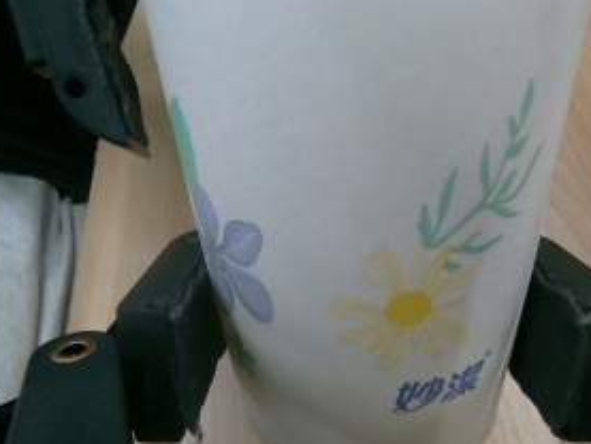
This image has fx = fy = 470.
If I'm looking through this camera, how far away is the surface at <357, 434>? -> 3.0 inches
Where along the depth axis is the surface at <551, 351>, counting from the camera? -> 2.9 inches
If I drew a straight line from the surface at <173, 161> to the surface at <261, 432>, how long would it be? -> 8.8 inches
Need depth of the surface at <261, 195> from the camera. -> 2.3 inches
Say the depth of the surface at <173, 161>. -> 11.3 inches
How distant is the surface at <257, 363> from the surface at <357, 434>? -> 0.8 inches
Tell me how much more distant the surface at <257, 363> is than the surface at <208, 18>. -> 1.1 inches
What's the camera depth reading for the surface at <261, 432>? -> 3.6 inches
